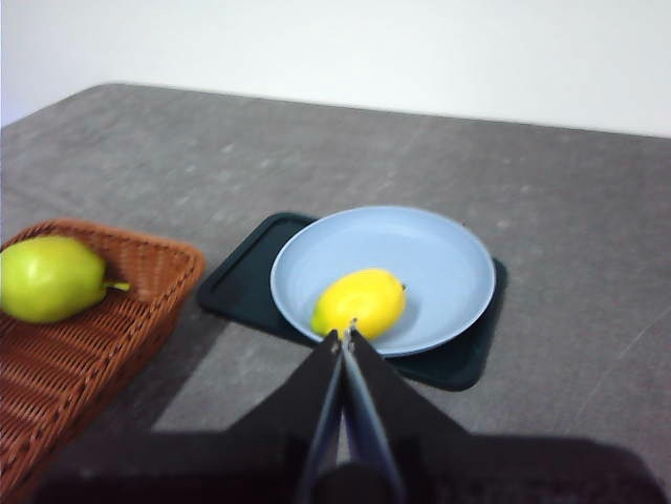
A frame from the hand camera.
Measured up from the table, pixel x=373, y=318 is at 5 cm.
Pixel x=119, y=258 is 4 cm above the table.
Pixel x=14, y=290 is 7 cm above the table.
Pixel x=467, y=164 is 0 cm above the table.
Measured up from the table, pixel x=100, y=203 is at 0 cm.
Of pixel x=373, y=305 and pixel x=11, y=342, pixel x=373, y=305 is higher.
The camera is 31 cm above the table.
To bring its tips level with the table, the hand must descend 21 cm.
